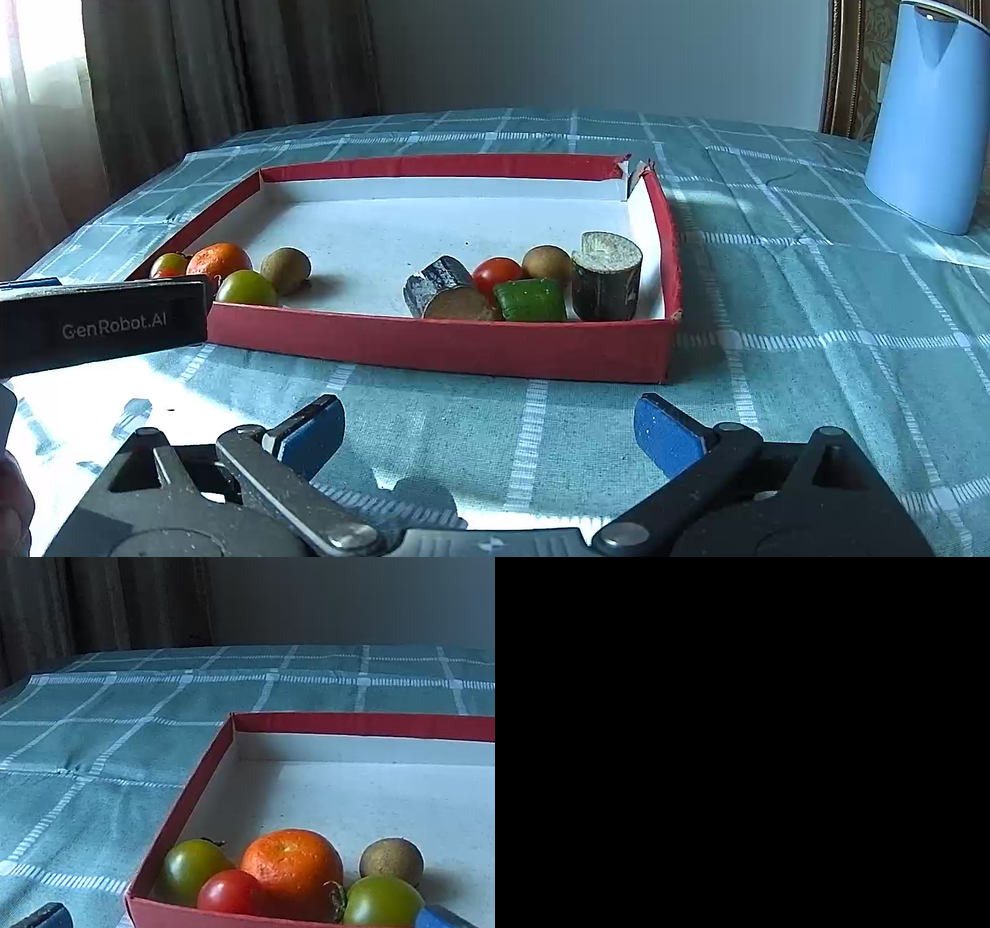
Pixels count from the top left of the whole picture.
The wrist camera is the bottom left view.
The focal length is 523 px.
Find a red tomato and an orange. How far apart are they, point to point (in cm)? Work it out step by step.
Red tomato: at (229, 892), depth ≈ 19.6 cm
Orange: at (291, 862), depth ≈ 20.9 cm
Offset in the image plane ≈ 2.7 cm
Depth offset = 20.9 − 19.6 = 1.3 cm
Total distance = √(offset in the image plane² + depth offset²) = √(2.7² + 1.3²) = 3.0 cm
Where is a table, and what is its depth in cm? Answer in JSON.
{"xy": [35, 772], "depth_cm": 37.5}
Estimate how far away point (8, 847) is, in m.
0.287
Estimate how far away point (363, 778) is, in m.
0.321
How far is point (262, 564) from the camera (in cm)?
121.0
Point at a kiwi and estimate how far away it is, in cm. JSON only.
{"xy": [391, 860], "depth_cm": 21.6}
